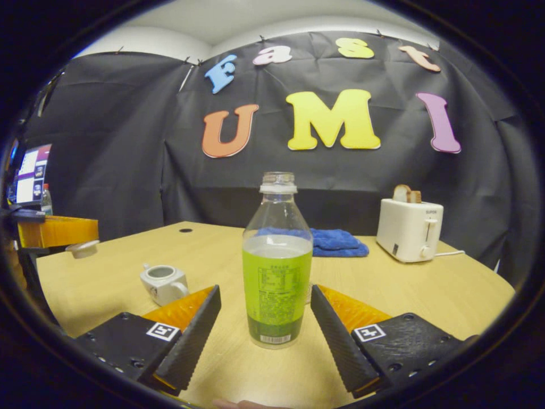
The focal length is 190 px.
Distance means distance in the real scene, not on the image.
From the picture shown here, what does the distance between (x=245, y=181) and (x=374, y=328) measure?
75.7 centimetres

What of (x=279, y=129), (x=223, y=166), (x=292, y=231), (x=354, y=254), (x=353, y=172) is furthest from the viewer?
(x=223, y=166)

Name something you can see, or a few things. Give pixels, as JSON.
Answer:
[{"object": "teapot lid", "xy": [82, 249]}, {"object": "water bottle", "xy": [276, 267]}]

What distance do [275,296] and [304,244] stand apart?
0.172ft

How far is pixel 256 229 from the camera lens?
13.4 centimetres

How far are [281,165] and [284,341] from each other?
26.31 inches

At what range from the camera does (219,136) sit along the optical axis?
83.1 centimetres

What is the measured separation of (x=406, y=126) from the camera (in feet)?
1.62

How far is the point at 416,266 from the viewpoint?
318 millimetres

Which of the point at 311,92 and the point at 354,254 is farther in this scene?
the point at 311,92

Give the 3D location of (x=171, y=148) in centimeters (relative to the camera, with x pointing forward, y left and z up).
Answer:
(97.2, 63.1, 40.4)

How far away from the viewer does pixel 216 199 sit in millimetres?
835

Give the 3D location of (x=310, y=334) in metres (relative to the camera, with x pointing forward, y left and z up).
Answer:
(0.169, -0.048, -0.185)

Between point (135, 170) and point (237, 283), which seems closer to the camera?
point (237, 283)

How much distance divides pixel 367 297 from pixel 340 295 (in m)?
0.19

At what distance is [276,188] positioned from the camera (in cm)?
13.9

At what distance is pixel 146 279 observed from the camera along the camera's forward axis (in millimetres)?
194

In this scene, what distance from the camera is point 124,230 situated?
72.7cm
